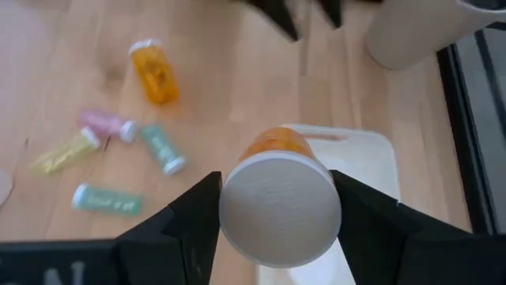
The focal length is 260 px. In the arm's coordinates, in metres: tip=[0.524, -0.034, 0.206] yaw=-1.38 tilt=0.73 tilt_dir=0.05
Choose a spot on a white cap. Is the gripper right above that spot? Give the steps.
White cap: at (281, 207)
Spot straight below the gripper: (276, 186)
Offset right in the image ≈ -0.003 m
Offset up in the image ≈ -0.012 m
Image right, in the arm's axes = (cos(yaw), sin(yaw)) = (cos(-1.38), sin(-1.38)) = (0.190, -0.982)
Image up, in the arm's axes = (-sin(yaw), cos(yaw)) = (0.982, 0.190)
Move = offset right × image right + offset up × image up = -0.003 × (0.190, -0.982) + (-0.012) × (0.982, 0.190) = (-0.012, 0.001) m
New position = tip + move = (0.524, -0.034) + (-0.012, 0.001) = (0.512, -0.033) m
Distance to move = √((-0.012)² + 0.001²) = 0.012 m
Lined up (within 0.02 m)? 0.012 < 0.02, so yes
